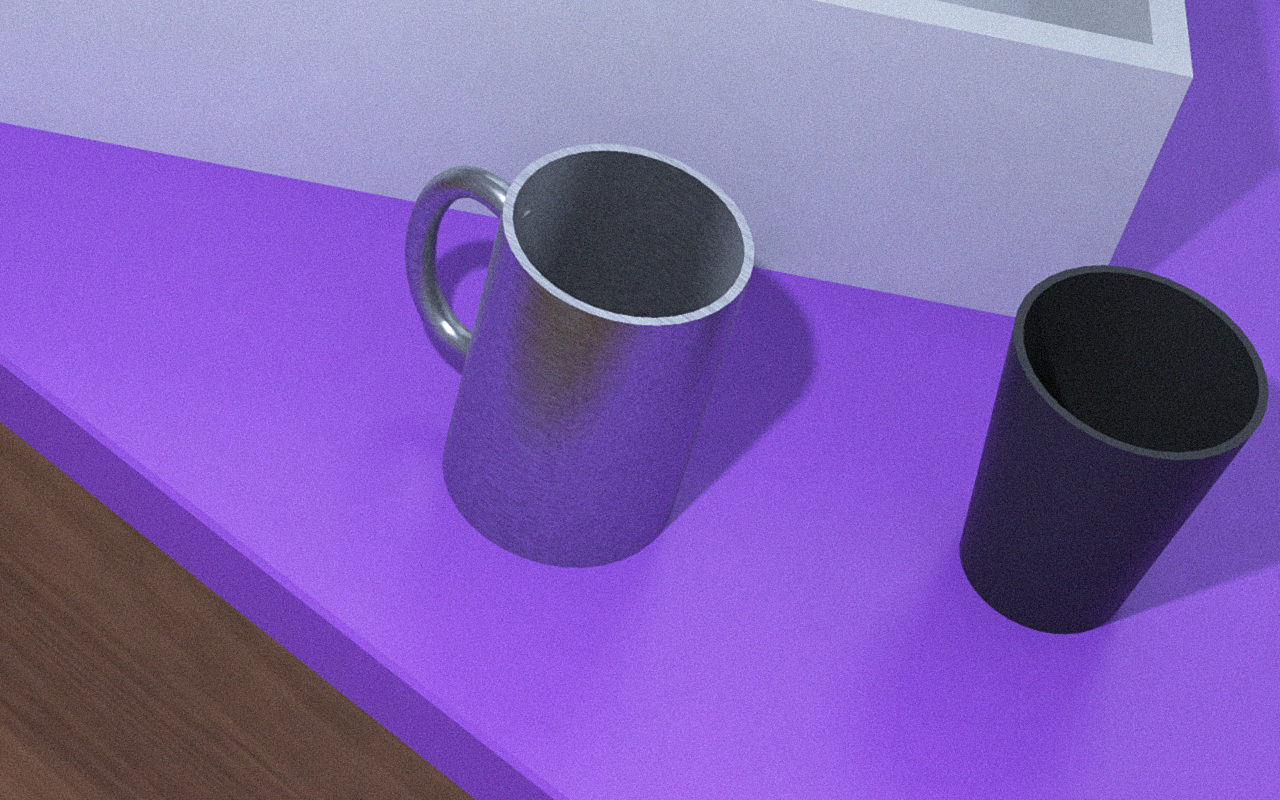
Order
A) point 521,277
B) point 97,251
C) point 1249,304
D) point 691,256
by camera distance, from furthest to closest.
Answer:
point 1249,304 > point 97,251 > point 691,256 > point 521,277

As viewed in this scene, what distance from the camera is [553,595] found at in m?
0.933

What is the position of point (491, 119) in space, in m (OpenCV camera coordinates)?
(-0.050, -0.095, 1.011)

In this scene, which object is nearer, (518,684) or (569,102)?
(518,684)

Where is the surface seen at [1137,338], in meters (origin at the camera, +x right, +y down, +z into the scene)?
(0.158, -0.020, 0.954)

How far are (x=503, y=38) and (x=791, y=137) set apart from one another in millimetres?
103

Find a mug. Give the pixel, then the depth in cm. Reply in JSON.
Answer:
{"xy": [568, 372], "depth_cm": 88.0}

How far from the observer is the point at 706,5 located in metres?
0.971

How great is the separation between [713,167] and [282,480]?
0.190 meters

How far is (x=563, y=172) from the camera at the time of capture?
91.1 centimetres

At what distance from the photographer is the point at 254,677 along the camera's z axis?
185.3 cm

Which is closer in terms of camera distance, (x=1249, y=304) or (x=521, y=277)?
(x=521, y=277)

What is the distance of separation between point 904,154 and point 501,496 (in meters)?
0.193

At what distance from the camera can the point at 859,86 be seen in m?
0.992

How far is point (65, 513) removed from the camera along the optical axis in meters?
1.909

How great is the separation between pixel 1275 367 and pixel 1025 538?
0.185 meters

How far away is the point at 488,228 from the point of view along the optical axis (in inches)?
40.89

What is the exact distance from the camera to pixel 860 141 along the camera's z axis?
1.009 m
